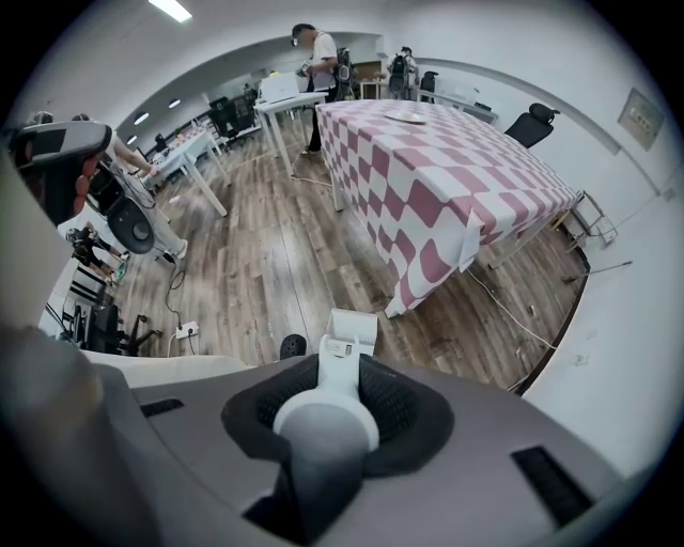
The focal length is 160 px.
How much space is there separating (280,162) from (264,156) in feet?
1.734

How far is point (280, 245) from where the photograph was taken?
3.740 feet

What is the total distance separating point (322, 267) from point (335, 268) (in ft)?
0.276

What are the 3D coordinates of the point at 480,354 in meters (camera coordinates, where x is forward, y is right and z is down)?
(0.712, 0.806, 0.440)

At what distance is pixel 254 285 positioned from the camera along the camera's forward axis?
100.9cm

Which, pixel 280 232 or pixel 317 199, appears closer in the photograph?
pixel 280 232

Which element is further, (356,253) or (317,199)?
(317,199)

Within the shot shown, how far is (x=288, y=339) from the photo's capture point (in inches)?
31.65

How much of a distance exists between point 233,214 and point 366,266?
140.7 cm

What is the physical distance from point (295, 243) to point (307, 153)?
59.63 inches

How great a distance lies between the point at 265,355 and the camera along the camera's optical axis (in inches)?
32.03

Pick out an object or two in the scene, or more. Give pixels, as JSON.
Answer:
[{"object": "pan", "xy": [350, 329]}]

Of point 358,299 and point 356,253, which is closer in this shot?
point 358,299

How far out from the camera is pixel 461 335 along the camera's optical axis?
0.774m

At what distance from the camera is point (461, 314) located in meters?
0.826

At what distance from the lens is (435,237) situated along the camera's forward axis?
0.263m

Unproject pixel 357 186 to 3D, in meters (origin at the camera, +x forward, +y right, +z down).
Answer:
(0.547, 0.060, -0.339)

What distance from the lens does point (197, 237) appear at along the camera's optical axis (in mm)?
1302
